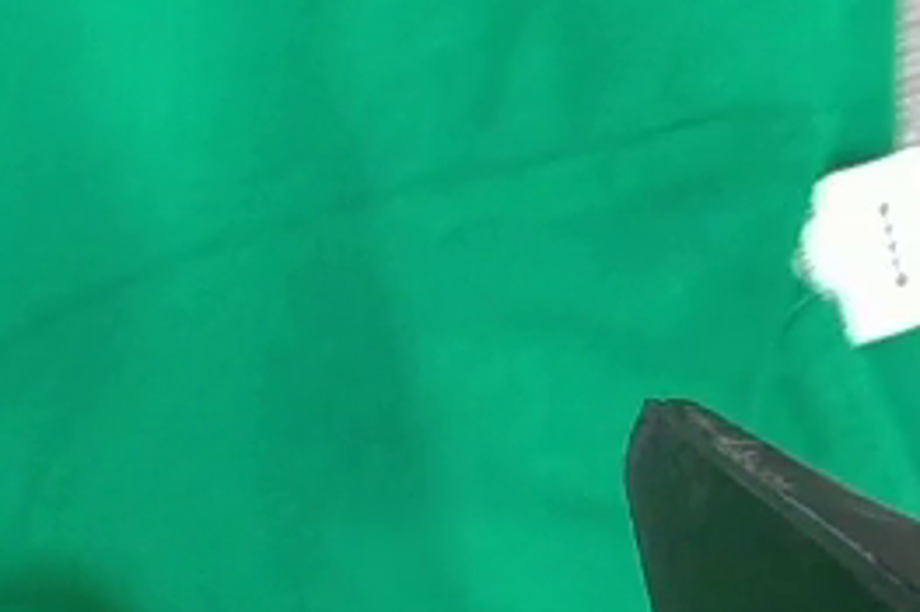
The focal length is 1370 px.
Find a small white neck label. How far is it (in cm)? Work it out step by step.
Location: (869, 236)
Endpoints: (849, 167), (900, 331)
Size in the image = √((900 - 849)² + (331 - 167)²) = 172 px
Actual size ≈ 3.0 cm
Depth = focal length × actual size / size in the image = 1370 × 3.0 / 172 = 23.9 cm
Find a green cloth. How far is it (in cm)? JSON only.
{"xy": [257, 166], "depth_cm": 25.1}
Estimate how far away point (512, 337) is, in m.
0.245
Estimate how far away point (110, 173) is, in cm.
25.3
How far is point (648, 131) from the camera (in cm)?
24.2
